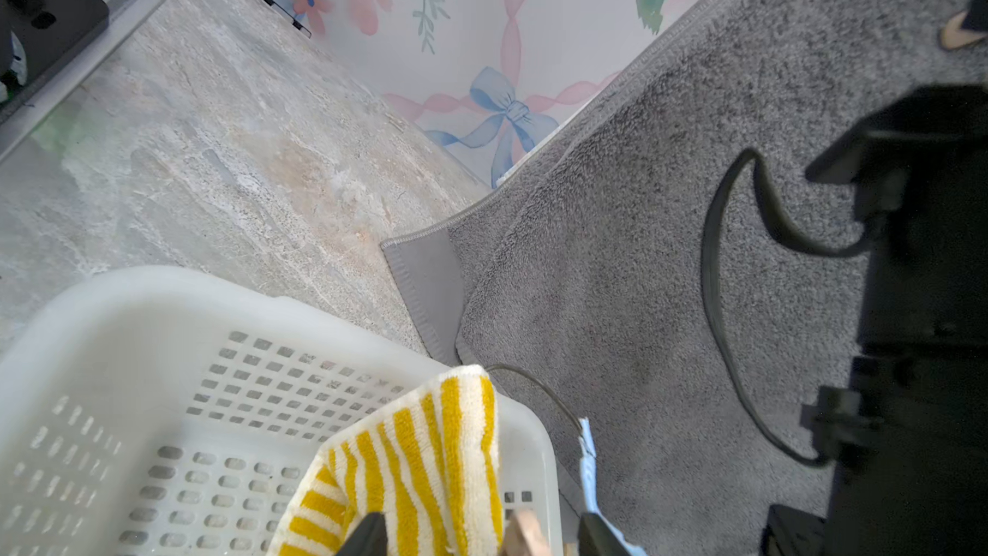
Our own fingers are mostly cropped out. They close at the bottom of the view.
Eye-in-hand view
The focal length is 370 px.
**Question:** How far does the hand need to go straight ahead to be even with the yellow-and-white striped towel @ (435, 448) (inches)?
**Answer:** approximately 1.8 in

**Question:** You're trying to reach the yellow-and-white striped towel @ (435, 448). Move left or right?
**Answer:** left

